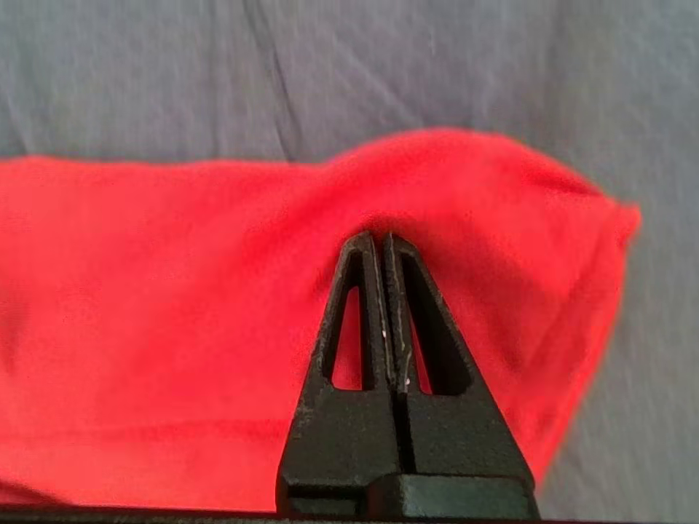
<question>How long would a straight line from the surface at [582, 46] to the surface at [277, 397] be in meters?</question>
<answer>0.14</answer>
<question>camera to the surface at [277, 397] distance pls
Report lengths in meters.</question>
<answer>0.14</answer>
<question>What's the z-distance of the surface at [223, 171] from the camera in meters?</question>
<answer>0.14</answer>
